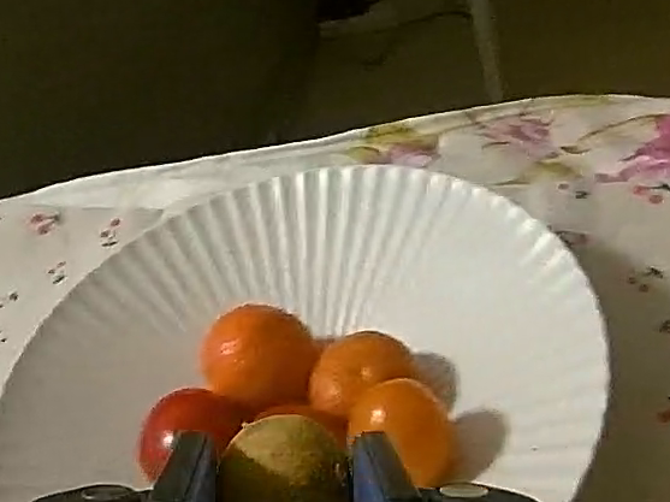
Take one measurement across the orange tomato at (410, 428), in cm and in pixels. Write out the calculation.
Physical span ≈ 3.4 cm
Edges: (361, 395), (454, 458)
Apparent span = sqrt((454 - 361)^2 + (458 - 395)^2) = 112 px
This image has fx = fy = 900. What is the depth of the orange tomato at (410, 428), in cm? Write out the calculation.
Depth = focal length * physical span / apparent span = 900 * 3.4 / 112 = 27.3 cm
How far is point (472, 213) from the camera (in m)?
0.322
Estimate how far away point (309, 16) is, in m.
1.190
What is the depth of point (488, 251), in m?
0.311
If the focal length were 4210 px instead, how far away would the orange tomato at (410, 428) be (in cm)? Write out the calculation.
Depth = focal length * physical span / apparent span = 4210 * 3.4 / 112 = 127.8 cm
